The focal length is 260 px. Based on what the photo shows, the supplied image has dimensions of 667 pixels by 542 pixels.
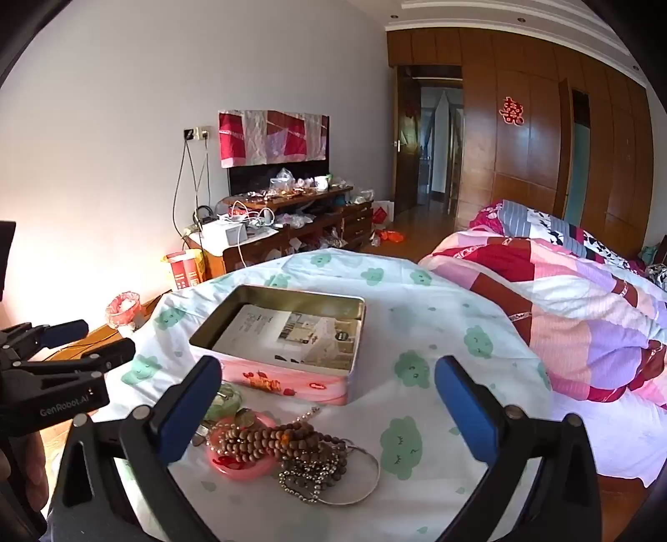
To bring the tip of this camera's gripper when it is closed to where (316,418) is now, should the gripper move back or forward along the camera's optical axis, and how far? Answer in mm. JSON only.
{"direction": "forward", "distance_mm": 108}

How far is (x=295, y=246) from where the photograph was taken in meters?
1.610

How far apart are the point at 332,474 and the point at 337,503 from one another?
29mm

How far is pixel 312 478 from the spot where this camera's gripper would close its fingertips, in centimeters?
12.7

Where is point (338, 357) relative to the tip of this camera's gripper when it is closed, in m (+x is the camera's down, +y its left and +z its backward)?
(0.055, -0.015, -0.183)

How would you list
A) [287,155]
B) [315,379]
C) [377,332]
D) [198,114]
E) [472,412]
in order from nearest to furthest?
[472,412]
[315,379]
[377,332]
[198,114]
[287,155]

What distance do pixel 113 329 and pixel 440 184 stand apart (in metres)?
5.127

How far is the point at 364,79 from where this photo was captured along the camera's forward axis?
2.033 m

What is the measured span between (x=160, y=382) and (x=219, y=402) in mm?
94

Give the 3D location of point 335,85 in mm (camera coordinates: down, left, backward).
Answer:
(-1798, -87, -1796)

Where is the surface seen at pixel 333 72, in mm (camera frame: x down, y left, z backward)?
(-1907, -71, -1720)

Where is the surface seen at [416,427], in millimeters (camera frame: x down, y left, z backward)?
(145, -92, -218)

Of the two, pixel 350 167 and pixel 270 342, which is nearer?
pixel 270 342

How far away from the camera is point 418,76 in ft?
8.213

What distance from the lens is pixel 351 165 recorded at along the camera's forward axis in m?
2.313

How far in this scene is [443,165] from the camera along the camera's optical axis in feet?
13.239

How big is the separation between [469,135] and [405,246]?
1592 millimetres

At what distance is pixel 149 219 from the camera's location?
3.850ft

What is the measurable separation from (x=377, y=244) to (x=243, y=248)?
1381 mm

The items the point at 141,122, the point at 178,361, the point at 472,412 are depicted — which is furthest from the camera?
the point at 141,122

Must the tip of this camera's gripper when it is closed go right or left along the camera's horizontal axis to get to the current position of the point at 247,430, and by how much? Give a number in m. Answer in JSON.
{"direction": "left", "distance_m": 0.068}

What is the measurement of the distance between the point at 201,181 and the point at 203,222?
0.835ft

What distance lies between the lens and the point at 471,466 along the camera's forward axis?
0.166 meters

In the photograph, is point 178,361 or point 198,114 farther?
point 198,114

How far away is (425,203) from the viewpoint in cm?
407.2

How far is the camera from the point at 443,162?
13.122 feet

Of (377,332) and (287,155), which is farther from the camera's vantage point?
(287,155)
